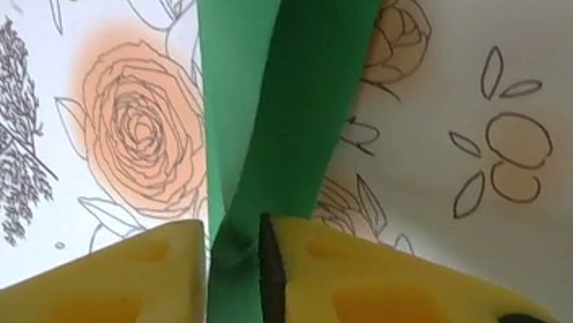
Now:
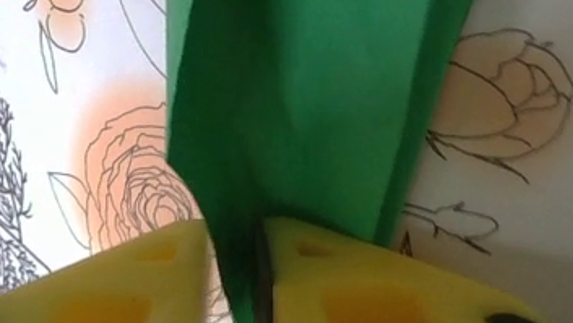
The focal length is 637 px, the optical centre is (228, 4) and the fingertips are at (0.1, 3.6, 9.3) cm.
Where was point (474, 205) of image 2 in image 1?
[363, 118]
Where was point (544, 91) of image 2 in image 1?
[410, 31]
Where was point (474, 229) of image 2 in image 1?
[363, 137]
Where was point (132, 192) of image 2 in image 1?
[118, 112]
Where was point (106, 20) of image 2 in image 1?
out of view
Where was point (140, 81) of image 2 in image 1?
[124, 23]
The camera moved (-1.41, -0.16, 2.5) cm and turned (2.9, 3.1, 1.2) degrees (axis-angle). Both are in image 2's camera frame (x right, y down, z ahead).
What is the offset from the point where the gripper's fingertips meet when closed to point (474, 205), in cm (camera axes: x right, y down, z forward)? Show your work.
In image 1: (363, 118)
Lens distortion: small
Corrected for the turn = (363, 118) rotated by (-2.9, -3.1, -1.2) degrees = (331, 148)
Disparity in x = 331 − 474 = -143 px
Pixels from centre = 331 − 228 = 103 px
Depth = (focal length × move right − pixels from centre × move ahead) / disparity = (637 × (-1.41) − 103 × 2.5) / (-143) = (-898.17 − 257.5) / (-143) = -1155.67 / (-143) = 8.1 cm
Right of the camera = (x − centre x) × depth / focal length = (474 − 228) × 8.1 / 637 = 3.1 cm
Down from the camera = (y − centre y) × depth / focal length = (205 − 4) × 8.1 / 637 = 2.6 cm
From the fingertips = (right, down, depth) − fingertips = (3.1, 2.6, 8.1) − (0.1, 3.6, 9.3) = (3.0, -1.0, -1.2) cm
Between the fingers? maybe
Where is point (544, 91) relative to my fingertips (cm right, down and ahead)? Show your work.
In image 1: (410, 31)
Lens distortion: small
Corrected for the turn = (410, 31) rotated by (-2.9, -3.1, -1.2) degrees = (375, 59)
Disparity in x = 375 − 544 = -169 px
Pixels from centre = 375 − 228 = 147 px
Depth = (focal length × move right − pixels from centre × move ahead) / disparity = (637 × (-1.41) − 147 × 2.5) / (-169) = (-898.17 − 367.5) / (-169) = -1265.67 / (-169) = 7.5 cm
Right of the camera = (x − centre x) × depth / focal length = (544 − 228) × 7.5 / 637 = 3.7 cm
Down from the camera = (y − centre y) × depth / focal length = (91 − 4) × 7.5 / 637 = 1.0 cm
From the fingertips = (right, down, depth) − fingertips = (3.7, 1.0, 7.5) − (0.1, 3.6, 9.3) = (3.6, -2.6, -1.8) cm
Between the fingers? no
